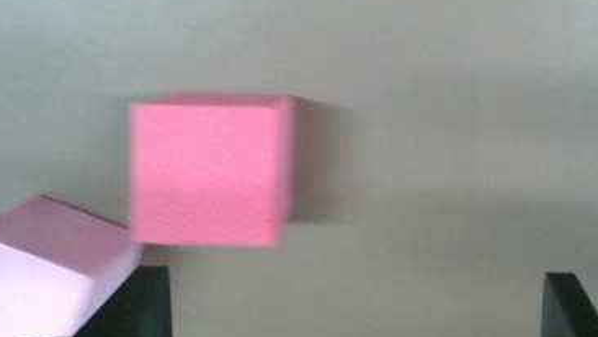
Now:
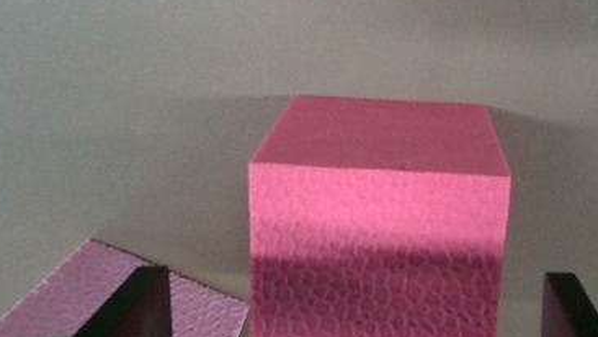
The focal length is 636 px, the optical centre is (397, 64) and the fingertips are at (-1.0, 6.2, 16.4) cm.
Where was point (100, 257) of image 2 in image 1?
[43, 203]
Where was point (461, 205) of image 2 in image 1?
[252, 124]
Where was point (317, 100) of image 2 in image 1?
[182, 92]
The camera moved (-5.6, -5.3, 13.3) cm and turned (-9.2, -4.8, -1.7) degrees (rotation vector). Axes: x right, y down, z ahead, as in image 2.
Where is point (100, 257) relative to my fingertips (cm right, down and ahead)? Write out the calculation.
Same point in image 1: (43, 203)
Lens distortion: small
Corrected for the turn = (43, 203) rotated by (9.2, 4.8, 1.7) degrees = (114, 86)
Disparity in y = 86 − 257 = -171 px
Pixels from centre = 86 − 64 = 22 px
Depth = (focal length × move down − pixels from centre × move ahead) / disparity = (636 × (-5.3) − 22 × 13.3) / (-171) = (-3370.8 − 292.6) / (-171) = -3663.4 / (-171) = 21.4 cm
Right of the camera ≈ -10.1 cm
Down from the camera ≈ 6.6 cm
Offset = (right, down, depth) − fingertips = (-10.1, 6.6, 21.4) − (-1.0, 6.2, 16.4) = (-9.1, 0.4, 5.0) cm
Between the fingers? no
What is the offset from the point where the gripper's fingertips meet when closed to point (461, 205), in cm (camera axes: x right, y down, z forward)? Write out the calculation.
Same point in image 1: (252, 124)
Lens distortion: small
Corrected for the turn = (252, 124) rotated by (9.2, 4.8, 1.7) degrees = (307, 18)
Disparity in y = 18 − 205 = -187 px
Pixels from centre = 18 − 64 = -46 px
Depth = (focal length × move down − pixels from centre × move ahead) / disparity = (636 × (-5.3) − (-46) × 13.3) / (-187) = (-3370.8 − (-611.8)) / (-187) = -2759 / (-187) = 14.8 cm
Right of the camera = (x − centre x) × depth / focal length = (461 − 397) × 14.8 / 636 = 1.5 cm
Down from the camera = (y − centre y) × depth / focal length = (205 − 64) × 14.8 / 636 = 3.3 cm
Offset = (right, down, depth) − fingertips = (1.5, 3.3, 14.8) − (-1.0, 6.2, 16.4) = (2.5, -2.9, -1.6) cm
Between the fingers? no
